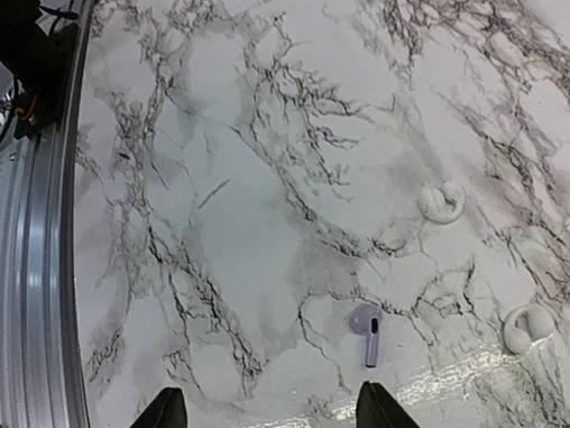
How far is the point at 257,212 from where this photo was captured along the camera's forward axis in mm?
241

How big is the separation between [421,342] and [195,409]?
5.03 inches

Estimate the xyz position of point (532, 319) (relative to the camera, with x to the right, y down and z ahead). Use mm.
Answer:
(130, 55, 170)

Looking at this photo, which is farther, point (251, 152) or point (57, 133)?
point (57, 133)

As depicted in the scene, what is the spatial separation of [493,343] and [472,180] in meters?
0.096

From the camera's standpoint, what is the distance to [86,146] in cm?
31.4

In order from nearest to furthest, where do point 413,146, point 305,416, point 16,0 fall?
point 305,416 < point 413,146 < point 16,0

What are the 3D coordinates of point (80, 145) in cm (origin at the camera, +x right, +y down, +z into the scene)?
(-18.7, -6.3, 31.7)

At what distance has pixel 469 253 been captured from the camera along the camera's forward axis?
0.648 ft

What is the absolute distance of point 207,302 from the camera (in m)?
0.222

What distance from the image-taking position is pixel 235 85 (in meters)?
0.297

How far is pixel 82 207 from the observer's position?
0.925ft

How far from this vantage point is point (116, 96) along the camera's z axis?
0.336 metres

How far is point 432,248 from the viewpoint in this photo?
0.204 metres

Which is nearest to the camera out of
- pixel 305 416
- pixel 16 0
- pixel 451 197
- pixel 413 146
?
pixel 305 416

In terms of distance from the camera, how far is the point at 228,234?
0.239m

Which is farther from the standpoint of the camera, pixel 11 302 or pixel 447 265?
pixel 11 302

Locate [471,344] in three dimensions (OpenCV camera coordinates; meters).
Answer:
(0.097, 0.067, 0.177)

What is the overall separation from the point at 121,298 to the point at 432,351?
0.192m

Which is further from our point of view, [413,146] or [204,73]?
[204,73]

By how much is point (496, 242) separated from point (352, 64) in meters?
0.167

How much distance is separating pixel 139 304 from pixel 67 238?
0.318ft

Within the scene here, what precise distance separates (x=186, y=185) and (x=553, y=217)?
240mm
